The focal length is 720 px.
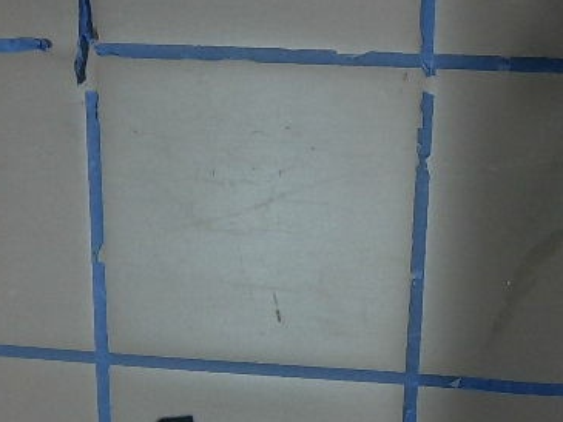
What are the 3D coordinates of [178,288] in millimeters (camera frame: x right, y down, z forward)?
(-75, 57, 548)

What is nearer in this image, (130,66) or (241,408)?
(130,66)

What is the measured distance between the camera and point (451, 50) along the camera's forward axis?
0.462 m

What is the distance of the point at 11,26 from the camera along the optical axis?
20.22 inches

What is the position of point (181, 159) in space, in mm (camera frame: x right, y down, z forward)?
(-70, -37, 517)

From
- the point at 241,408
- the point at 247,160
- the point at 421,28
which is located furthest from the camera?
the point at 241,408

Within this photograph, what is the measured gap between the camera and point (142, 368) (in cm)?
56.9

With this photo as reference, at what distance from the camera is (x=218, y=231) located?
528 millimetres

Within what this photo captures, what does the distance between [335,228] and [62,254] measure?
0.207 m

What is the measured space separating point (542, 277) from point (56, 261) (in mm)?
357

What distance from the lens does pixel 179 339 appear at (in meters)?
0.561

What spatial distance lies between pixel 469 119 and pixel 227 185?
0.573 feet

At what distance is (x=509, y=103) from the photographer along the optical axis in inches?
18.25

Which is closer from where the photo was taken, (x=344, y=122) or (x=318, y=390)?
(x=344, y=122)

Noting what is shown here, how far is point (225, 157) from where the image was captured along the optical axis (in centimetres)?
51.0

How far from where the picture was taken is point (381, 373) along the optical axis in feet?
1.754

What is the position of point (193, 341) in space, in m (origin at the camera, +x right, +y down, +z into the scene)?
(-0.065, 0.097, 0.559)

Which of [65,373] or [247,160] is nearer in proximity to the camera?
[247,160]

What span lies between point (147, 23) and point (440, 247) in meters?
0.253

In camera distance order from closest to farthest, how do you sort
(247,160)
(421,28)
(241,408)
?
(421,28)
(247,160)
(241,408)

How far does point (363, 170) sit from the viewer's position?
494mm

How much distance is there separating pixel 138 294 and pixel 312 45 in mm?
228

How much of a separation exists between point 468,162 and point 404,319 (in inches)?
4.91
